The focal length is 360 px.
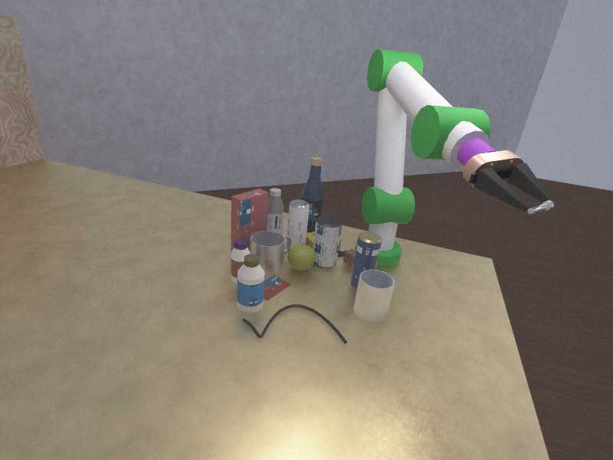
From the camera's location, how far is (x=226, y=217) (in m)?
1.143

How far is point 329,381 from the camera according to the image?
60.2 cm

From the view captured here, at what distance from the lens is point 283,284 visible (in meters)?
0.839

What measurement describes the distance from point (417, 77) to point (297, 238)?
18.88 inches

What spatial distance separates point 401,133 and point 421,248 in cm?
36.1

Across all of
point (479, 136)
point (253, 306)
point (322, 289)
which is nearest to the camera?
point (479, 136)

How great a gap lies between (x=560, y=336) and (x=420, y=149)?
5.520 feet

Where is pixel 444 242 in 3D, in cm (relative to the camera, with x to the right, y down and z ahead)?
(101.0, 9.3, 265.4)

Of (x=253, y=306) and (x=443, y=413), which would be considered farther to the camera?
(x=253, y=306)

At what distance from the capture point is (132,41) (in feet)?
8.024

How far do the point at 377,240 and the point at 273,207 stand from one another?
31.5cm

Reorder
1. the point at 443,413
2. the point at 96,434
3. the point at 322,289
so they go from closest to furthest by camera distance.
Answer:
the point at 96,434 < the point at 443,413 < the point at 322,289

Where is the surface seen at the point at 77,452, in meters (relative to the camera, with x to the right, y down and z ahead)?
(-0.292, 0.284, 0.462)

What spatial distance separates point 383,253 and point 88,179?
43.28 inches

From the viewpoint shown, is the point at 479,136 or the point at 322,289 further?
the point at 322,289

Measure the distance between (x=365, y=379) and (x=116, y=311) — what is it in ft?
1.599

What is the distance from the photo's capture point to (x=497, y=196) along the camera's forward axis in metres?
0.535

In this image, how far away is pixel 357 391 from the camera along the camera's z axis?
23.21 inches

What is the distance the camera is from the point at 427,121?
66.1 centimetres

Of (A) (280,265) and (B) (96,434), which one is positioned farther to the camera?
(A) (280,265)

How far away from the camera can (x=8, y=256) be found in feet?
2.744

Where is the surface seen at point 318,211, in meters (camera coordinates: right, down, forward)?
(0.034, -0.054, 1.042)

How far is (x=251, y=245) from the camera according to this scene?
86.0 centimetres
